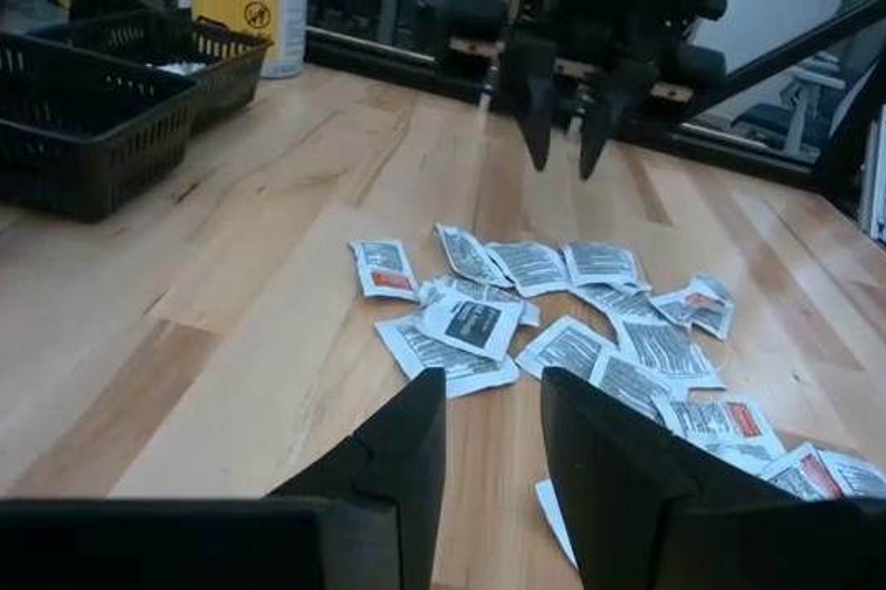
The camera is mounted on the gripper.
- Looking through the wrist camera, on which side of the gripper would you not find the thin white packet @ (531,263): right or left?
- Left.
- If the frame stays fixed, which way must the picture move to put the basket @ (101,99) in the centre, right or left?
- Right.
